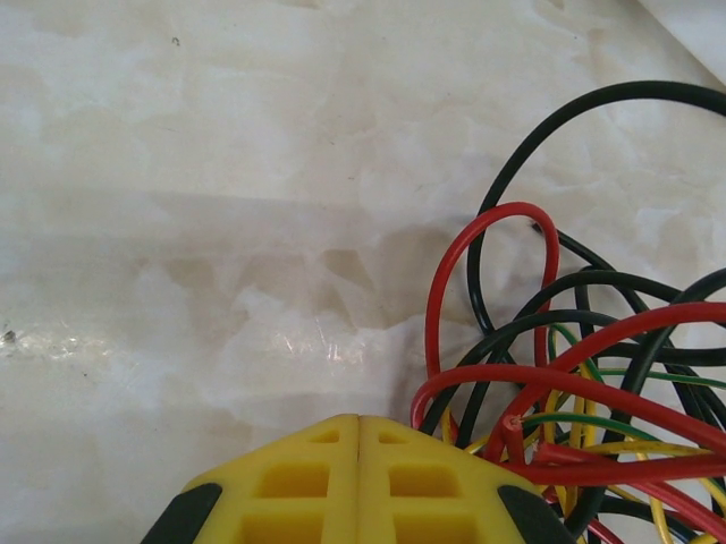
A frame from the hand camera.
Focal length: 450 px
Need depth of point (511, 212) from the camera. Report lengths in inches.
=> Around 4.5 inches.
Between point (560, 198) and point (236, 27), which is nearer the lens?
=> Point (236, 27).
From where the camera is, is point (433, 170) the more distant one compared to point (187, 221)?
=> Yes.
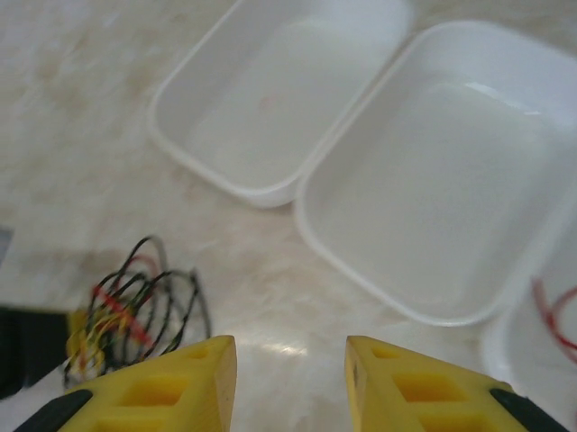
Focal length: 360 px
Need depth of point (182, 185) from the camera. Report lengths in inches.
=> Around 14.2 inches.
Between point (544, 221) and point (340, 40), which is nearer the lens?
=> Point (544, 221).
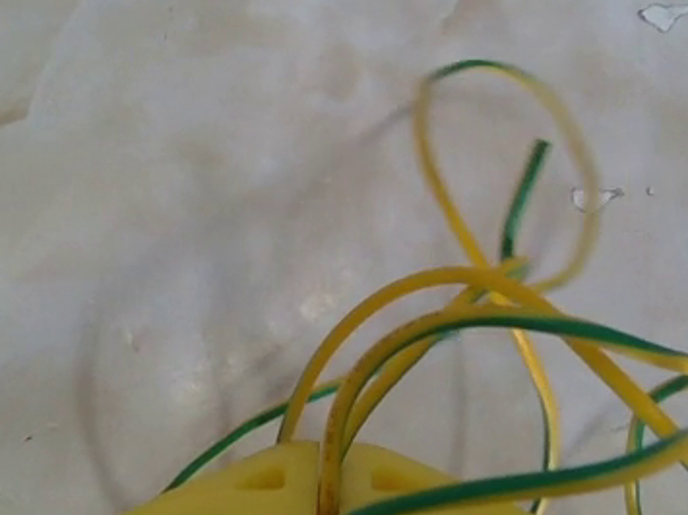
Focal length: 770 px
Need depth of point (510, 442) from the camera. Report lengths in inches.
=> Around 5.2 inches.
Between point (384, 84) and point (128, 469), which is nearer the lens?
=> Point (128, 469).
